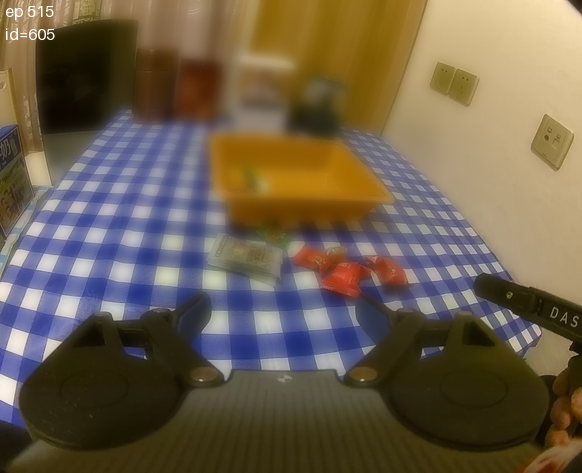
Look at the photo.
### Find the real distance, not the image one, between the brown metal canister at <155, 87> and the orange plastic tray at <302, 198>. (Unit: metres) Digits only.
0.485

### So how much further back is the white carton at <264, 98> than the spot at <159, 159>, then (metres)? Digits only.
0.134

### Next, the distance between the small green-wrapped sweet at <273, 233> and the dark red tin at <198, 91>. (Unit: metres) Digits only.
0.453

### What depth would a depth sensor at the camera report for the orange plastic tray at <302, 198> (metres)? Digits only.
0.352

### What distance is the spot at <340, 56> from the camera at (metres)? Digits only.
0.681

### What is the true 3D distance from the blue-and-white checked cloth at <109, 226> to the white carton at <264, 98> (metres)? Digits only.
0.465

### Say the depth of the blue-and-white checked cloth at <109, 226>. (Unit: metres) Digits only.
0.314

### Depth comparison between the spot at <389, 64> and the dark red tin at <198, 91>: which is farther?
spot at <389, 64>

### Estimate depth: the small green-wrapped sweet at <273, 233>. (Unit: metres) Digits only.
0.368

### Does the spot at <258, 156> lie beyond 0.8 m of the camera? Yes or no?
no

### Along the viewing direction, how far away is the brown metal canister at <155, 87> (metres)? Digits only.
0.536

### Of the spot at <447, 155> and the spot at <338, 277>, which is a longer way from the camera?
spot at <447, 155>

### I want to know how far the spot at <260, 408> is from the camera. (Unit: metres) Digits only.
0.049

